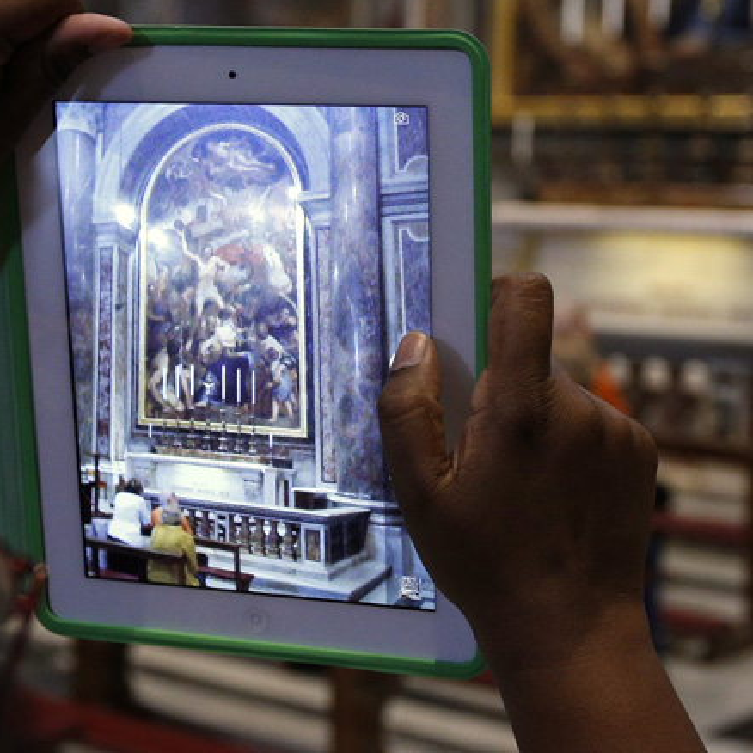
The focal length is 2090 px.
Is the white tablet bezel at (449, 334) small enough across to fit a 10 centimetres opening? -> No.
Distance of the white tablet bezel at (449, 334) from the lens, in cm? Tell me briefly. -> 80.2 centimetres from the camera.
